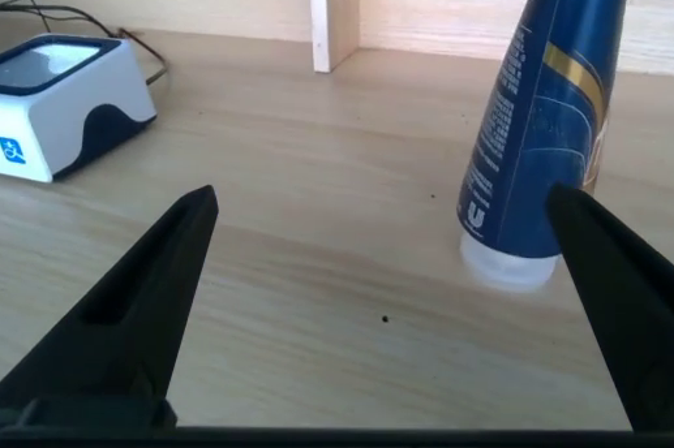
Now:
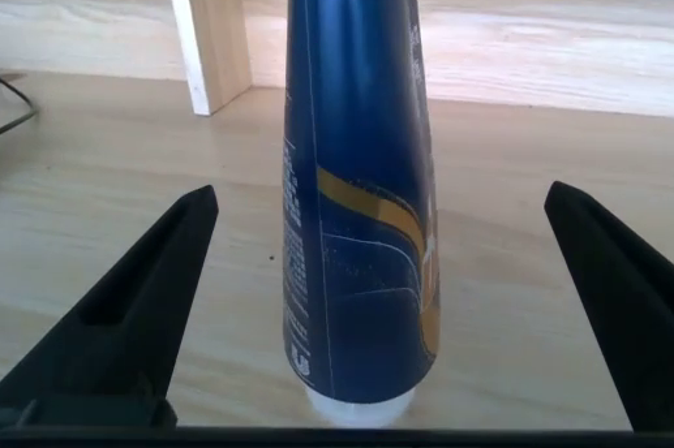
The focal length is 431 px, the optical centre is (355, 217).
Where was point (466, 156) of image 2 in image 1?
hidden
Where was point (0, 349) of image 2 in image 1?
[220, 253]
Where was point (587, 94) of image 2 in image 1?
out of view
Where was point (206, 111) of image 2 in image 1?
[326, 68]
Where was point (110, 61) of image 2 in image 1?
[222, 21]
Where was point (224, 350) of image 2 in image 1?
[412, 267]
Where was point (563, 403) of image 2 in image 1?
out of view
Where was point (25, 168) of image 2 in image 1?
[178, 113]
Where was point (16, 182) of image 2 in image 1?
[175, 124]
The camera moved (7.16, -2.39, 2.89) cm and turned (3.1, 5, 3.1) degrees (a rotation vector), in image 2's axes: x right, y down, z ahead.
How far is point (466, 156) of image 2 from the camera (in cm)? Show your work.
In image 1: hidden, so can't triangulate
Depth by eye: about 36.2 cm
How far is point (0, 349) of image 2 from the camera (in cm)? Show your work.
In image 1: (220, 253)
Lens distortion: small
Without the rotation = (220, 253) rotated by (-3.1, -5, -3.1) degrees = (179, 287)
Shift in x = 179 - 0 = 179 px
Pixels from centre = 179 - 355 = -176 px
Depth = (focal length * move right - pixels from centre * move ahead) / shift = (431 * 7.16 - (-176) * 2.89) / 179 = (3085.96 - (-508.64)) / 179 = 3594.6 / 179 = 20.1 cm
